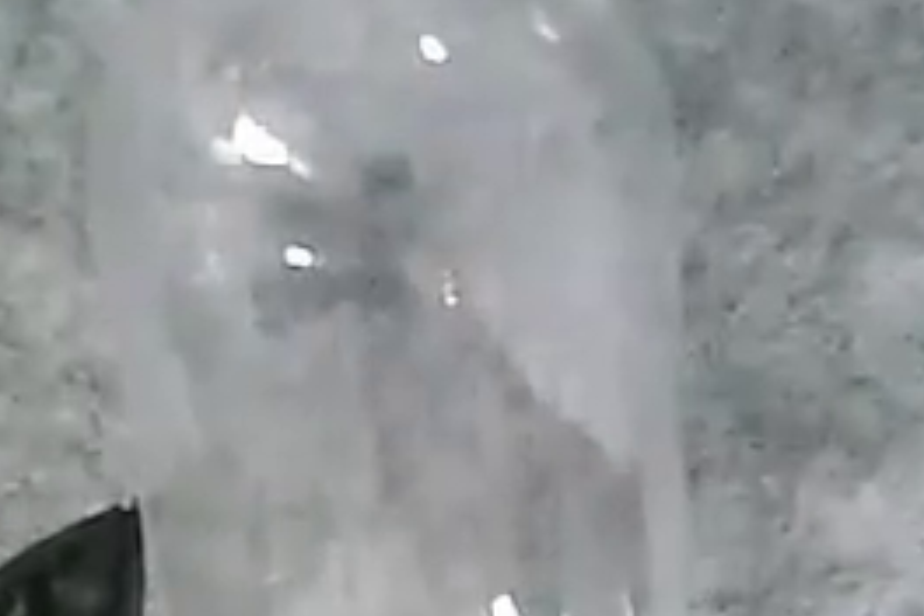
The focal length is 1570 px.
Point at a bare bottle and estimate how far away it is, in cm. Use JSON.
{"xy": [404, 530], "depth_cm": 13.5}
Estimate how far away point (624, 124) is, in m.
0.13
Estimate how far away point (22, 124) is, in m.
0.14
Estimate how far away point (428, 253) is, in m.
0.13
